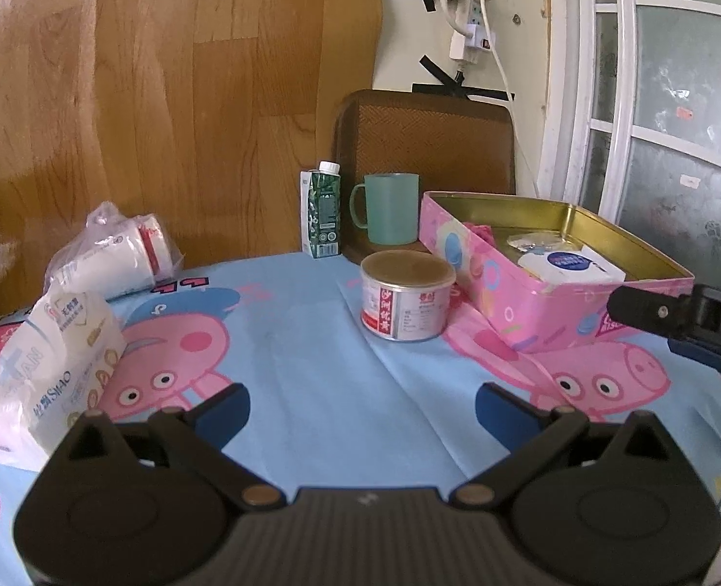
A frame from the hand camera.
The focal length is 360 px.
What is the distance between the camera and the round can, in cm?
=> 29.2 cm
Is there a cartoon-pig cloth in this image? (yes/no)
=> yes
